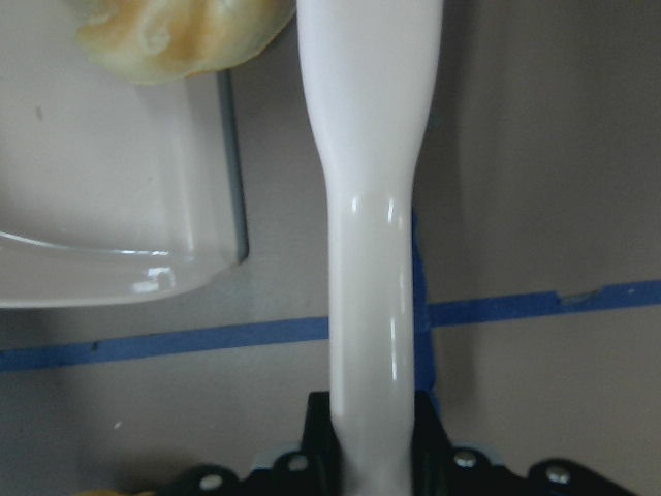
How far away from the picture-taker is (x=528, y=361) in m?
0.191

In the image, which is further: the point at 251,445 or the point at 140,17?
the point at 251,445

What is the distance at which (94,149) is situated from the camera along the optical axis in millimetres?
189

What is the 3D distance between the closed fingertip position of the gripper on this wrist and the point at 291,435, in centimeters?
6.2

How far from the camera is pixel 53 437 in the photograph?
221 millimetres

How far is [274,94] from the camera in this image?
179mm

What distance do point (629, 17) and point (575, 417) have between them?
0.152 metres

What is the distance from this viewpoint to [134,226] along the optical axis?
0.639ft

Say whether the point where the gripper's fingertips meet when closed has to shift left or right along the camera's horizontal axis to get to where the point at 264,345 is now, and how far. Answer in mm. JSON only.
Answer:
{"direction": "left", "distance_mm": 41}

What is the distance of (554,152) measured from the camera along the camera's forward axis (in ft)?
0.572

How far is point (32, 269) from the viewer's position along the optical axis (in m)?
0.204

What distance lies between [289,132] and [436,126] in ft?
0.180

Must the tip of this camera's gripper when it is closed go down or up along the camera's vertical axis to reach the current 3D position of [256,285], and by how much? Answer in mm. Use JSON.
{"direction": "up", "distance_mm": 43}

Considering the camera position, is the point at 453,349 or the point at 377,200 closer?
the point at 377,200

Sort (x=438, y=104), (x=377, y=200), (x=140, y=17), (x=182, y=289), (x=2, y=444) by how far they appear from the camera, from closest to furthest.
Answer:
(x=377, y=200)
(x=140, y=17)
(x=438, y=104)
(x=182, y=289)
(x=2, y=444)

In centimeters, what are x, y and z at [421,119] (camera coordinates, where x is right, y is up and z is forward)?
(2.4, 3.5, 13.2)

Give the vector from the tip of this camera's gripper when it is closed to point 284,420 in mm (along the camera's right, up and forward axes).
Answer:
(-33, -16, 47)

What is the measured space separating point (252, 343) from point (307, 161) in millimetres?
79

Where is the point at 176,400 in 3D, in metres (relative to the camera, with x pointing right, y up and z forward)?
(-0.071, -0.069, 0.210)

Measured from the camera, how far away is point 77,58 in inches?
7.17

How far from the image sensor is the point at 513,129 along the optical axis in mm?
174

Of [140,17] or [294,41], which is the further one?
[294,41]

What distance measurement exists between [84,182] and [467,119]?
152mm

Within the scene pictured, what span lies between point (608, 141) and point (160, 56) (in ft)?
0.520

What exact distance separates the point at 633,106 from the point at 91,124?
20.3 cm

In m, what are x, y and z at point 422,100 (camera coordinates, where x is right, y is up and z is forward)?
(0.024, 0.039, 0.131)

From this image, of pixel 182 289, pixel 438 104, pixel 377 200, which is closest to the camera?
pixel 377 200
